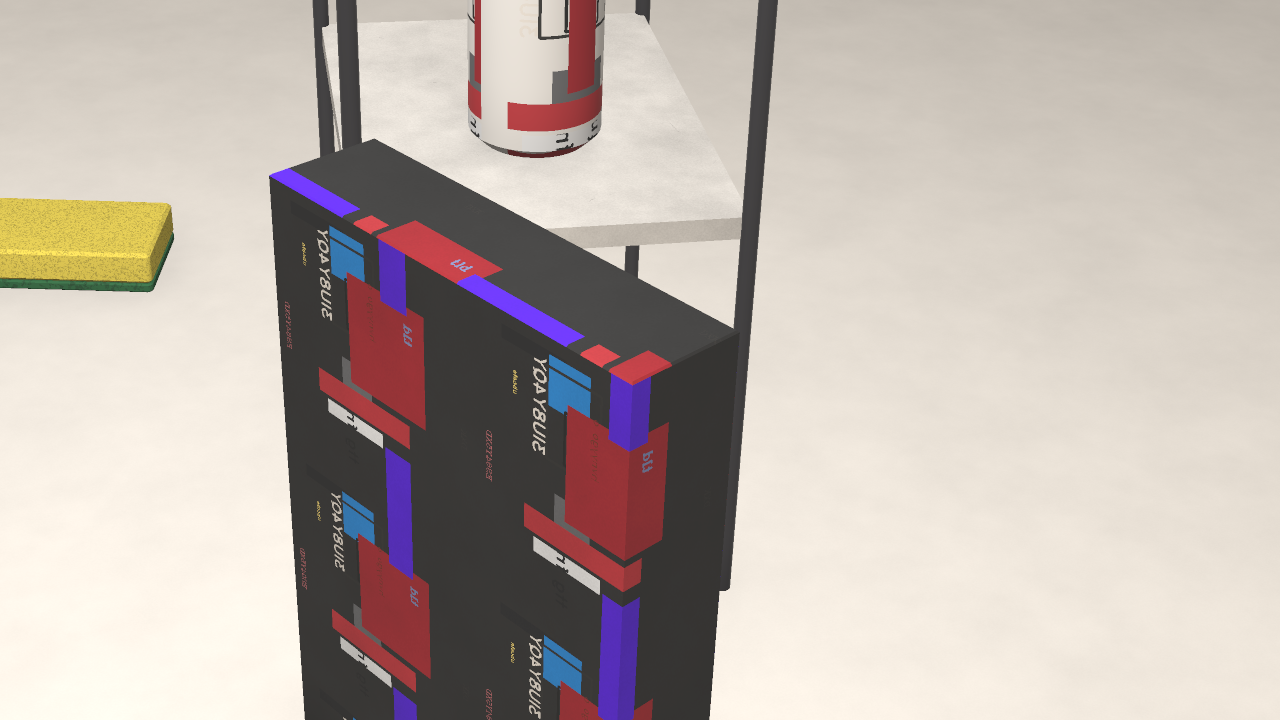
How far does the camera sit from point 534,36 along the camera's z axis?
0.875 m

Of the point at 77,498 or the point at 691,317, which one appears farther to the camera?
the point at 77,498

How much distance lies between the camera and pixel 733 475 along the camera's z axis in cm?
94.0

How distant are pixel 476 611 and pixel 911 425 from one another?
0.438 m

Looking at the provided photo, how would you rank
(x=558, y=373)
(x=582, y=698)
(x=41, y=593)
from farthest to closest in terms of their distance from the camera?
(x=41, y=593) > (x=582, y=698) > (x=558, y=373)

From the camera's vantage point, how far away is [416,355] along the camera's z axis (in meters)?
0.705

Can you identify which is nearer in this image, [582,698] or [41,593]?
[582,698]

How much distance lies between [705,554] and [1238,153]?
2.928 ft

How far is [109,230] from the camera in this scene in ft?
3.992

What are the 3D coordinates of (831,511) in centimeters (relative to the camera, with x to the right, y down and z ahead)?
(10.2, 8.1, 103.9)

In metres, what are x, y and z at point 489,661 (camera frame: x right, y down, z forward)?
(-0.057, 0.115, 0.743)

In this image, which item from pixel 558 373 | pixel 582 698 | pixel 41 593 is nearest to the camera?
pixel 558 373

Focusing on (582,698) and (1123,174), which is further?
(1123,174)

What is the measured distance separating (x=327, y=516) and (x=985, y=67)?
921mm

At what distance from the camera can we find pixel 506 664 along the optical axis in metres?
0.735

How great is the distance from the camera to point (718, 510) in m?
0.685

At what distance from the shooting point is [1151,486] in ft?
3.513

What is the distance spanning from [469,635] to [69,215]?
1.971 ft

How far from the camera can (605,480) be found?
64.8 centimetres

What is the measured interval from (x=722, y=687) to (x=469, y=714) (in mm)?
181

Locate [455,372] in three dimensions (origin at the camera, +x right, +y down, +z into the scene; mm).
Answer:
(-65, 4, 690)

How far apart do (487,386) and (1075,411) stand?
548 millimetres

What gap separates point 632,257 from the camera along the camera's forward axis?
1.151m
